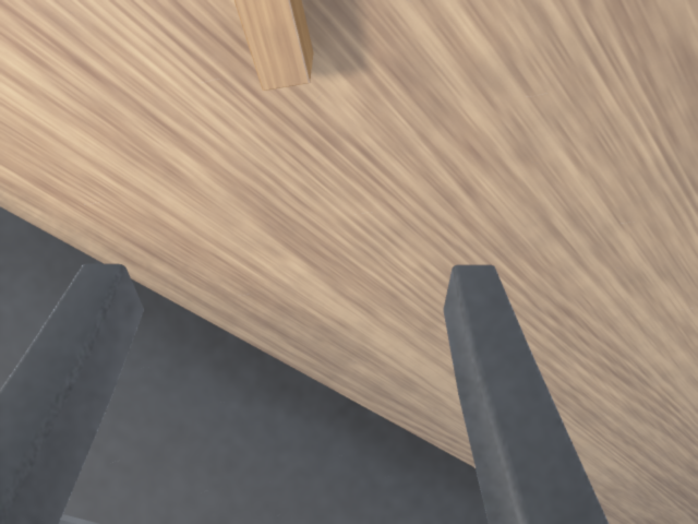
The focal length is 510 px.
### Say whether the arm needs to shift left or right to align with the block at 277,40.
left

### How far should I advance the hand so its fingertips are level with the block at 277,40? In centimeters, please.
26.1 centimeters

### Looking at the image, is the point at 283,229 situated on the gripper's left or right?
left

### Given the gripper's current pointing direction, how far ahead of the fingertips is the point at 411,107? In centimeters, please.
31.0 centimeters

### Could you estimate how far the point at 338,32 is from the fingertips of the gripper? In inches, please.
12.5 inches

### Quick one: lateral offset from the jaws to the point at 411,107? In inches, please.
right: 2.5 inches

